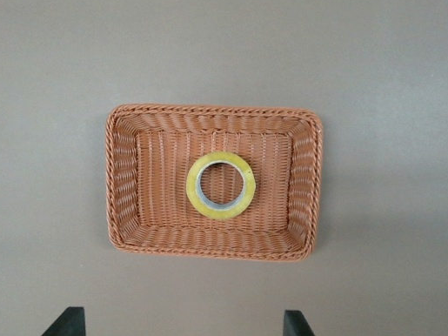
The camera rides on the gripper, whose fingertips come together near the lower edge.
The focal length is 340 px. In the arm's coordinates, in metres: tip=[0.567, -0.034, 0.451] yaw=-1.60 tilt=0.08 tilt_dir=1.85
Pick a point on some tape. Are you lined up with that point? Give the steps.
Tape: pixel (216, 211)
Going straight down, the gripper lands at: (218, 211)
Gap right in the image ≈ -0.004 m
Gap up in the image ≈ 0.001 m
Image right, in the arm's axes = (cos(yaw), sin(yaw)) = (cos(-1.60), sin(-1.60)) = (-0.029, -1.000)
Image up, in the arm's axes = (-sin(yaw), cos(yaw)) = (1.000, -0.029)
Move = gap right × image right + gap up × image up = -0.004 × (-0.029, -1.000) + 0.001 × (1.000, -0.029) = (0.001, 0.004) m
Target = tip + move = (0.567, -0.034) + (0.001, 0.004) = (0.568, -0.030) m
Distance to move = √(0.001² + 0.004²) = 0.004 m
Lined up (within 0.02 m)? 0.004 < 0.02, so yes
